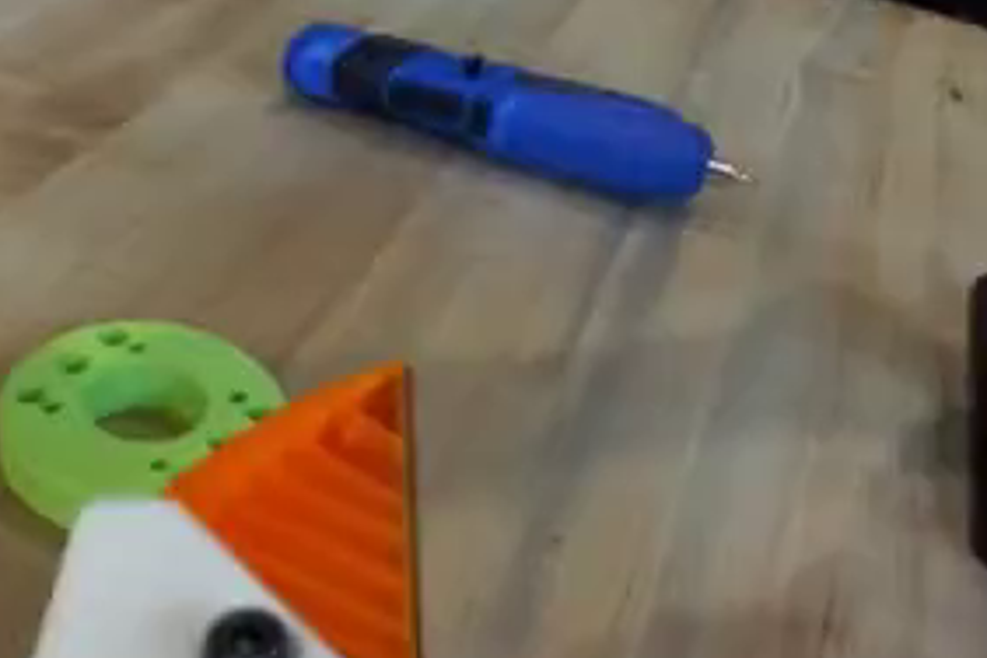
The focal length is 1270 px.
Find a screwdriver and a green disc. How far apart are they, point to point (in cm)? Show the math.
Screwdriver: pixel (575, 134), depth ≈ 57.2 cm
Green disc: pixel (138, 390), depth ≈ 41.1 cm
Gap in the image plane ≈ 19.4 cm
Depth gap = 57.2 - 41.1 = 16.1 cm
Total distance = √(gap in the image plane² + depth gap²) = √(19.4² + 16.1²) = 25.2 cm
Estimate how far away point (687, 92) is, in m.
0.714
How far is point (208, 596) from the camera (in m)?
0.138
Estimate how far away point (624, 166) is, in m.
0.574
